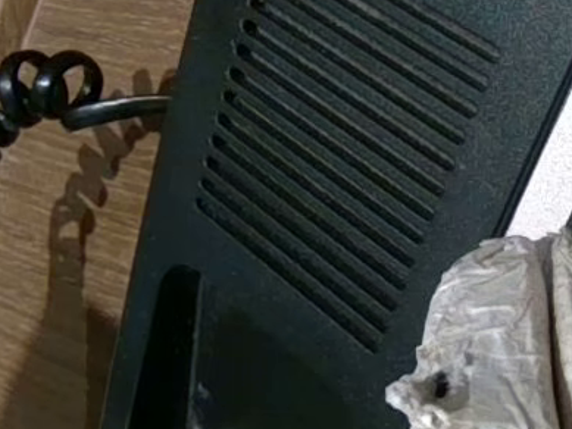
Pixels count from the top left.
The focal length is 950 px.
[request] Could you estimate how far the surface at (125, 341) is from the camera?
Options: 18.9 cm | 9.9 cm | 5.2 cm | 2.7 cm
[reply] 18.9 cm
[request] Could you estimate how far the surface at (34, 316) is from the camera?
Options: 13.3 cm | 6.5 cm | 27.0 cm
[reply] 27.0 cm
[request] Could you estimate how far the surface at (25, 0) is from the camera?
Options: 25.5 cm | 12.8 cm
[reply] 25.5 cm
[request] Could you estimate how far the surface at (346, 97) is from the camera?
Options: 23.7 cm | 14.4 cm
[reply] 14.4 cm
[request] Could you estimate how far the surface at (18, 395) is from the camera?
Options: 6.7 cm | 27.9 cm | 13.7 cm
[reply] 27.9 cm
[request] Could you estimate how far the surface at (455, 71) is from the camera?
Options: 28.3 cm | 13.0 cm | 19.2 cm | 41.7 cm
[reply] 13.0 cm
